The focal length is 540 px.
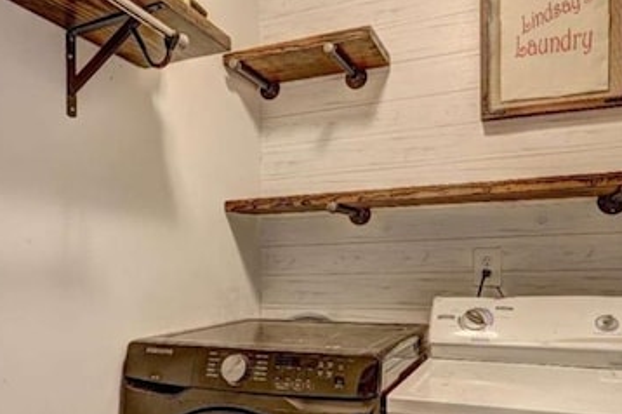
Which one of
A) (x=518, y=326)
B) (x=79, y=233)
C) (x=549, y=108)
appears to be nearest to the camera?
(x=79, y=233)

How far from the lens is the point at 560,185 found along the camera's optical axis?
1.49 metres

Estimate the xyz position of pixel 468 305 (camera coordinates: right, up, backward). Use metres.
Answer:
(0.47, -0.30, -1.65)

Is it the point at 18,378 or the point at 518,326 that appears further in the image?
the point at 518,326

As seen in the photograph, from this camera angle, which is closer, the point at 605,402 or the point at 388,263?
the point at 605,402

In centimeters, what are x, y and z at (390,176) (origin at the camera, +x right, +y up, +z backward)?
(28, 10, -203)

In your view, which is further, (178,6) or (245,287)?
(245,287)

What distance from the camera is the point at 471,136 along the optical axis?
1.94m

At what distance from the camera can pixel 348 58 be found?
1.97 meters

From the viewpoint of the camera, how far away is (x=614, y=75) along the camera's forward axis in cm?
178

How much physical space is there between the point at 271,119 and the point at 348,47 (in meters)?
0.48

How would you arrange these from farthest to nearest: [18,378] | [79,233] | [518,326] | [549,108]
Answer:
[549,108] → [518,326] → [79,233] → [18,378]

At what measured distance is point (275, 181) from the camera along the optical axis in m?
2.19

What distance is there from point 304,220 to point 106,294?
3.14 ft

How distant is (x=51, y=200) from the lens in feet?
3.81

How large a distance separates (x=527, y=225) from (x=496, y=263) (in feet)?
0.52

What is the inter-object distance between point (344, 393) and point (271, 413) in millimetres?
174

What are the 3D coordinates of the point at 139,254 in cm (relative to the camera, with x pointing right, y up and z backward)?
(-46, -13, -142)

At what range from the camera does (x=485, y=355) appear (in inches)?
60.4

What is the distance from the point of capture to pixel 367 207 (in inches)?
70.7

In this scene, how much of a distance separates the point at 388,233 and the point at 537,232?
490 mm

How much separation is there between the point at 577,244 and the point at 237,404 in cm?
121

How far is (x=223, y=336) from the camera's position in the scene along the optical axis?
148cm
